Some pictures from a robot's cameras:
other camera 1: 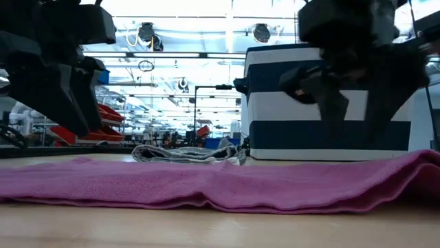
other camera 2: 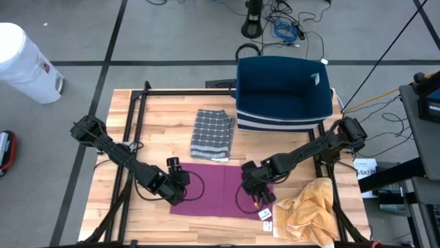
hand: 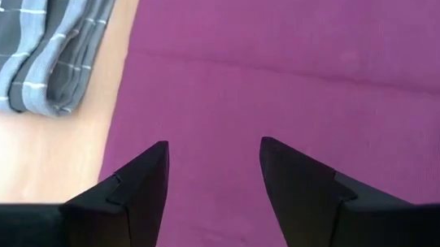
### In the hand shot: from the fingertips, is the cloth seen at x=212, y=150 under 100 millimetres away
Yes.

